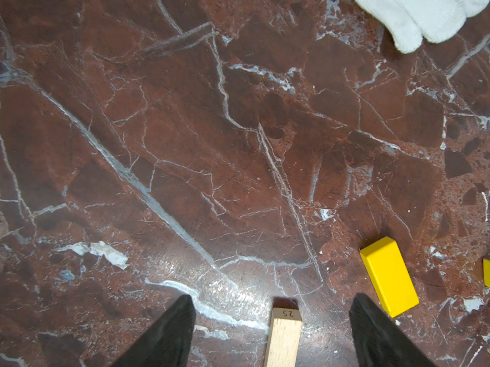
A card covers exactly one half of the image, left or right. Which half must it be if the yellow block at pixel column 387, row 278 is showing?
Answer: Left.
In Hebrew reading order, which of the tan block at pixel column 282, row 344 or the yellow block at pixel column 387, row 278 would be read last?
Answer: The tan block.
